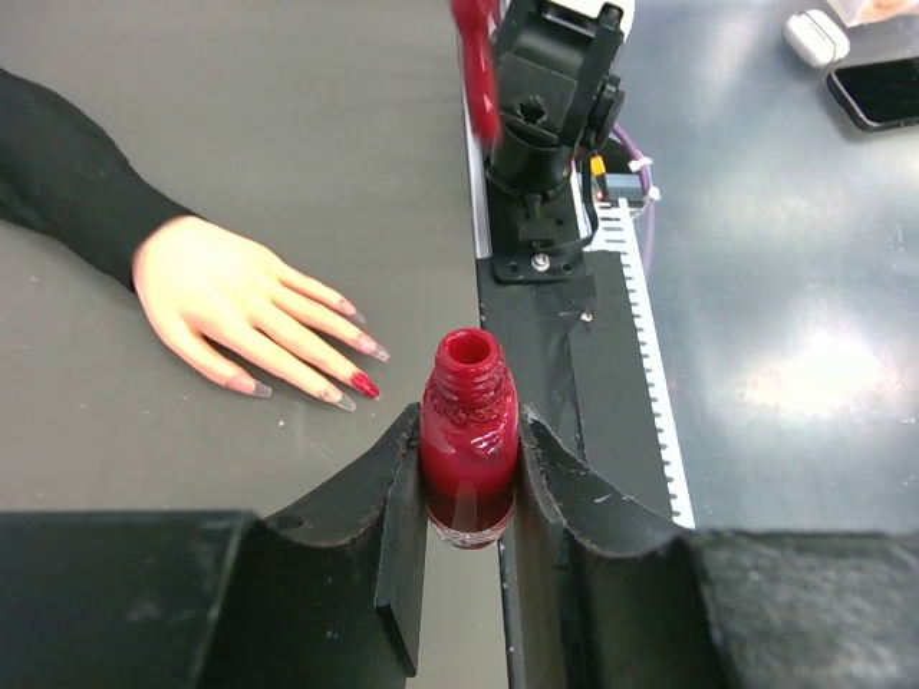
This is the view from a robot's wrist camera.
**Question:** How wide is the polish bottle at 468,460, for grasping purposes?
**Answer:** 0.8 in.

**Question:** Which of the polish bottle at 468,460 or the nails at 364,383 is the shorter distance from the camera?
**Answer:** The polish bottle.

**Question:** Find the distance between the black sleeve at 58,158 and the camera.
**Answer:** 13.9 in.

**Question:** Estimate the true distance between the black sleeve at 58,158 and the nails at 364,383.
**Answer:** 9.5 in.

